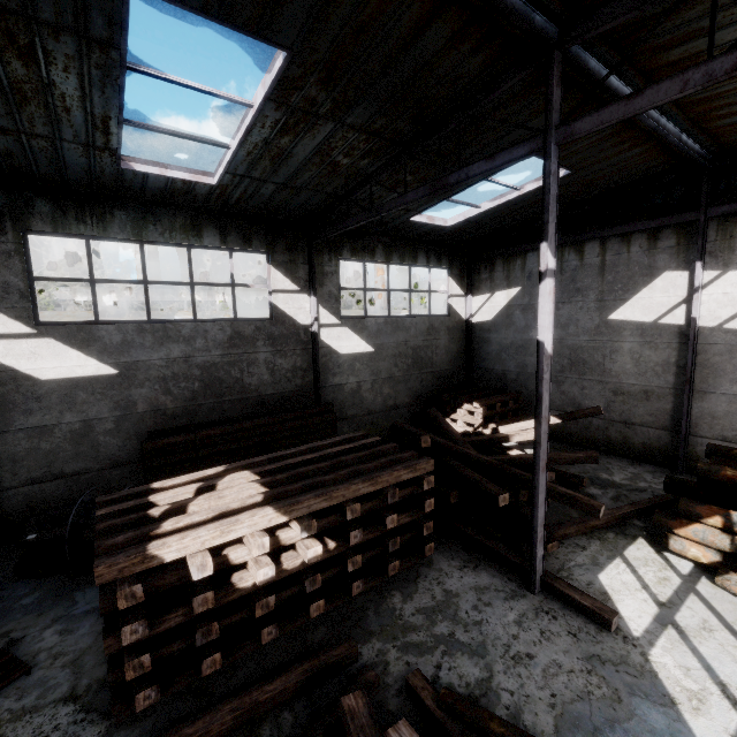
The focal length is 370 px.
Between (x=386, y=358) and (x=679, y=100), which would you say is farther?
(x=386, y=358)

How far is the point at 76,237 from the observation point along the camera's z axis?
8609 mm

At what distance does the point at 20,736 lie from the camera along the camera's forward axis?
433 cm

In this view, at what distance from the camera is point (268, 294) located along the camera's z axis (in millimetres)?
11383

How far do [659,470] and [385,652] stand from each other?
10431 millimetres

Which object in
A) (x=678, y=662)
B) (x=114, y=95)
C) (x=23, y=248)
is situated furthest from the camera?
(x=23, y=248)

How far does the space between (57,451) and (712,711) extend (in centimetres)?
1244

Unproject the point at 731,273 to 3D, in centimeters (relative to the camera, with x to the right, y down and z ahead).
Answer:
(954, -250, 968)

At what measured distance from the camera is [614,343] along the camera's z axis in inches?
475

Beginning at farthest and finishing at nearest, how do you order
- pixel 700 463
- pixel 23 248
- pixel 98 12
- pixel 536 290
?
1. pixel 536 290
2. pixel 23 248
3. pixel 700 463
4. pixel 98 12

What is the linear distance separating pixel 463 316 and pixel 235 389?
10.4 meters

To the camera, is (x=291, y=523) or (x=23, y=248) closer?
(x=291, y=523)

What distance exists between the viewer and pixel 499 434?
10.7 m

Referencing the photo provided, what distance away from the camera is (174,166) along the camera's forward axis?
8219 millimetres

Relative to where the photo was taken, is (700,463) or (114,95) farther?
(700,463)

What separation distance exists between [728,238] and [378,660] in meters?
12.8

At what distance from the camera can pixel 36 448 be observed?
27.8 ft

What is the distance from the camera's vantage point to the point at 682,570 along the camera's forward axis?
6.82 metres

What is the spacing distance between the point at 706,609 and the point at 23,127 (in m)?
13.8

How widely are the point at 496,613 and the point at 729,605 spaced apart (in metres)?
3.80

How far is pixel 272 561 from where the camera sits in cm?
563

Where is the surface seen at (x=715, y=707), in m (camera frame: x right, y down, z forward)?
(4.19, 4.09, 4.45)

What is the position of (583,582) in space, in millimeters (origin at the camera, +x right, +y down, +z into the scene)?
(3841, 3820, 6590)
